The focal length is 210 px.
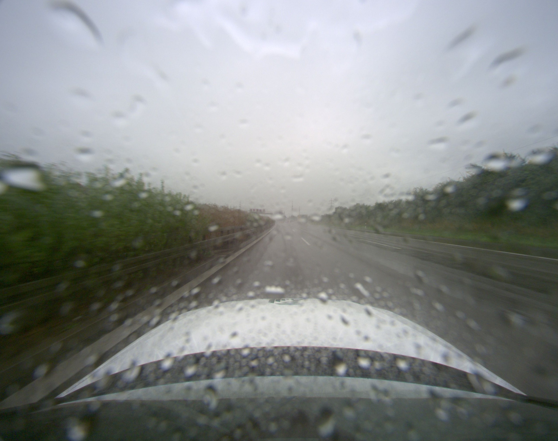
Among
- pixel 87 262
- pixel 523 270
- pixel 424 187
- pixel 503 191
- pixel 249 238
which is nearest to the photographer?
pixel 87 262

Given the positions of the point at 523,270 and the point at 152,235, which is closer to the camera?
the point at 152,235

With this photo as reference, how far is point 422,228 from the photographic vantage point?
2582 centimetres

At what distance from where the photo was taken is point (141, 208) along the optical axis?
4467mm

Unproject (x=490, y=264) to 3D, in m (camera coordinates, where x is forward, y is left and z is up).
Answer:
(6.86, -6.83, -1.47)

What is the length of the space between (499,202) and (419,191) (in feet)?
38.2

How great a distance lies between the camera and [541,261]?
7.21 metres

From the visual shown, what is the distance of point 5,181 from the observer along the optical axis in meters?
2.66

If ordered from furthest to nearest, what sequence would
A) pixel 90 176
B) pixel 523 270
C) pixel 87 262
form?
pixel 523 270, pixel 90 176, pixel 87 262

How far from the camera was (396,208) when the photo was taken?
37924 mm

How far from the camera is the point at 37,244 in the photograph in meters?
2.56

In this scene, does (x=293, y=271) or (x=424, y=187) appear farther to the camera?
(x=424, y=187)

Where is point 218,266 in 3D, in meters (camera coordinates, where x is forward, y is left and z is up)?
(7.00, 2.17, -1.58)

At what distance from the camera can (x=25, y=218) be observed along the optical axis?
264 centimetres

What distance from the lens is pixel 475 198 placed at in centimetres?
2064

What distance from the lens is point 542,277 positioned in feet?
17.3

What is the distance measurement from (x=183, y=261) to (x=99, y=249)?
284cm

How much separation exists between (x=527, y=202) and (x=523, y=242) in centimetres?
841

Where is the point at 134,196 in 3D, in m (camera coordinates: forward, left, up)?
(4.19, 2.98, 0.45)

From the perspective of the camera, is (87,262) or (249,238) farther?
(249,238)

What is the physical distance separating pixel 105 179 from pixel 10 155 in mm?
1307

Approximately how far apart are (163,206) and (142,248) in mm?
1279

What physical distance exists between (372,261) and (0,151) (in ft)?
28.4
